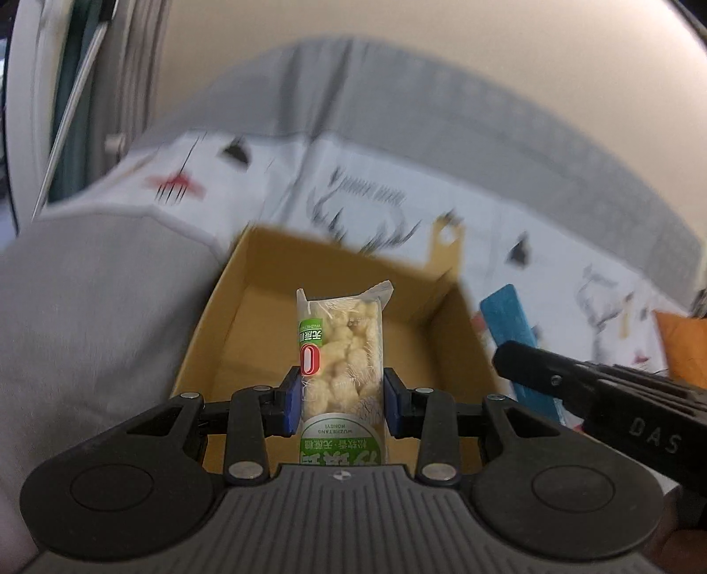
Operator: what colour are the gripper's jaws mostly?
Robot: they're mostly black.
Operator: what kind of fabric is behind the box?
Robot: it's a white fabric printed with antlers and other designs, with a grey border.
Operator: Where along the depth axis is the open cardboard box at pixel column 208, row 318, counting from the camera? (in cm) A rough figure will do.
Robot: 26 cm
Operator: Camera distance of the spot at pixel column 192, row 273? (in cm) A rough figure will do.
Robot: 28 cm
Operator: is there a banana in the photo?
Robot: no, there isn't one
